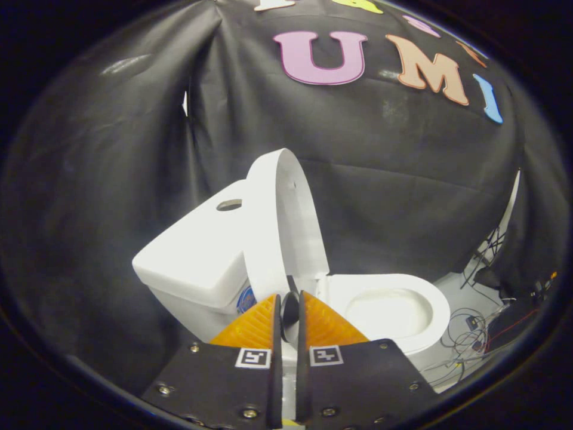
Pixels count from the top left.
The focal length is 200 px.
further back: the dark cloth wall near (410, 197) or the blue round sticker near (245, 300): The dark cloth wall
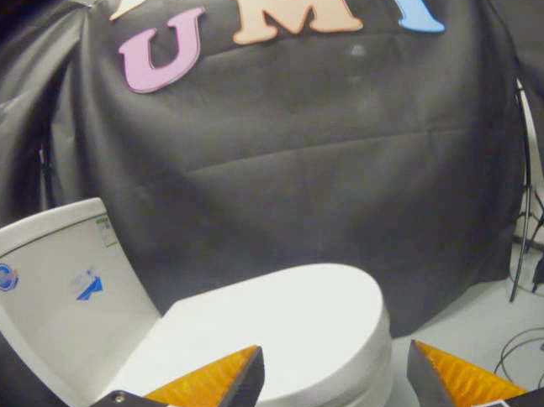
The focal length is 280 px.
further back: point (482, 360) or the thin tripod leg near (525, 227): The thin tripod leg near (525, 227)
